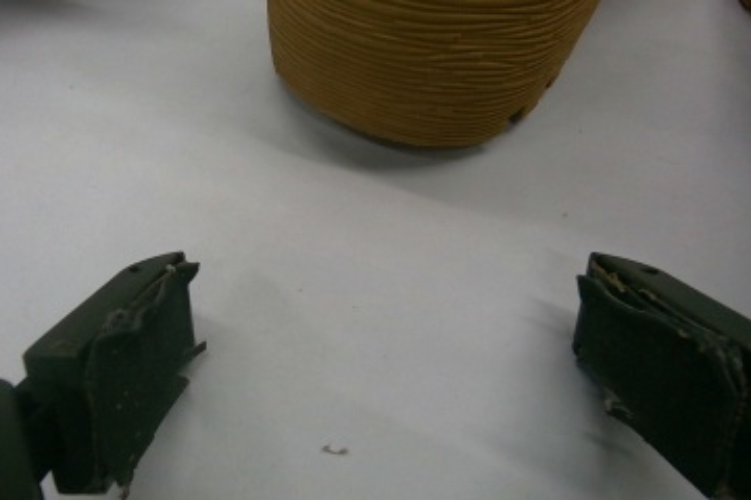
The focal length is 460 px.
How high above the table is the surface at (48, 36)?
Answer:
approximately 0.0 inches
